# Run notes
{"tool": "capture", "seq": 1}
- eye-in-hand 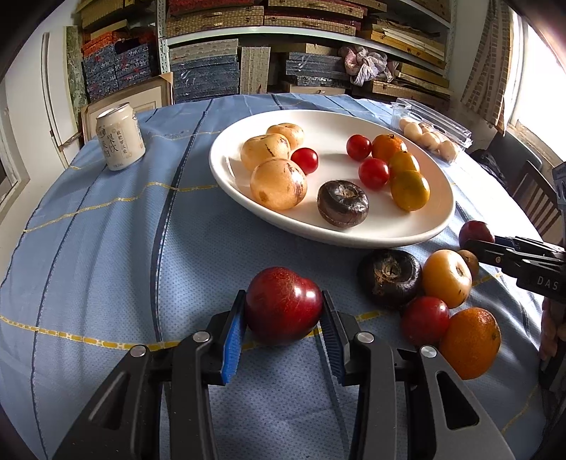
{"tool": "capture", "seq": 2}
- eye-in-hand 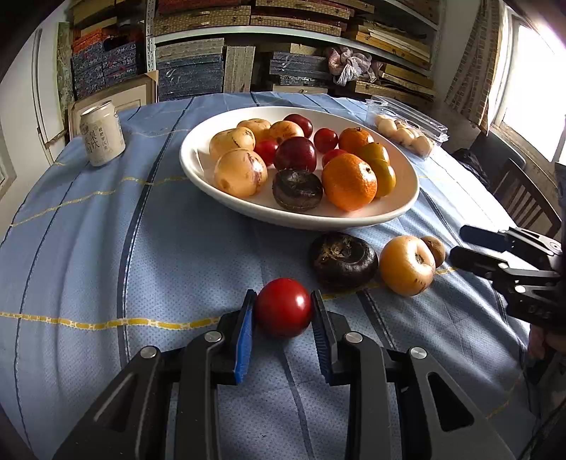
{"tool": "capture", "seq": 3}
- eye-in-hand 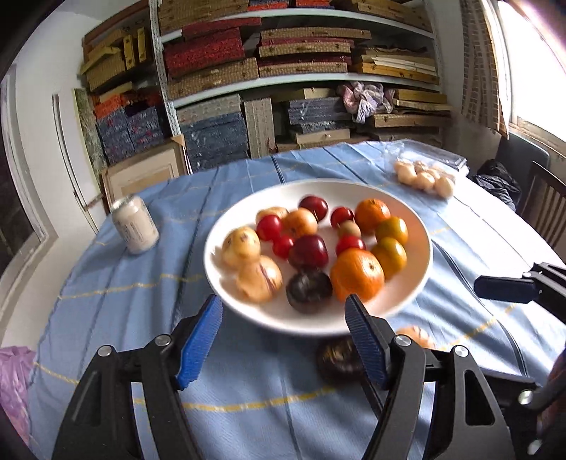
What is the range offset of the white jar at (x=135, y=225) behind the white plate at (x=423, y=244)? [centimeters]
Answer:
8.3
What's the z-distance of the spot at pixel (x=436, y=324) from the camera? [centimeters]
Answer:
15.7
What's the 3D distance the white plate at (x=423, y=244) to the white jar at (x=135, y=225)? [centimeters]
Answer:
39.1
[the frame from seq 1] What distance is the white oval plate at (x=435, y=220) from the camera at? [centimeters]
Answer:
15.4
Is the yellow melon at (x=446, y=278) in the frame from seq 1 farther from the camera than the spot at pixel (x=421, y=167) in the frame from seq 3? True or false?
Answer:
false
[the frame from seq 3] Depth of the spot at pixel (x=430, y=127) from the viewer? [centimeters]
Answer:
114.5
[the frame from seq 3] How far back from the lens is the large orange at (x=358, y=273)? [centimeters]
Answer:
16.2
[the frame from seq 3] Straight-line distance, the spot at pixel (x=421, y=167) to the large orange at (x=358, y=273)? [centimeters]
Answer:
32.8
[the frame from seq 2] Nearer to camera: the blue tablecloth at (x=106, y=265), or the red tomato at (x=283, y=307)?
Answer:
red tomato
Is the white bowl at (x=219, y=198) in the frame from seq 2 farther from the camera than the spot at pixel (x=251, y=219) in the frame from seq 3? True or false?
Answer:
false
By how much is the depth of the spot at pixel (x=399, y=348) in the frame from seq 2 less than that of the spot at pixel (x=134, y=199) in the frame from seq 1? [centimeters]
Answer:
7.5
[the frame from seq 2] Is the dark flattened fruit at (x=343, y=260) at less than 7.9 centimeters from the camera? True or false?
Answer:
false
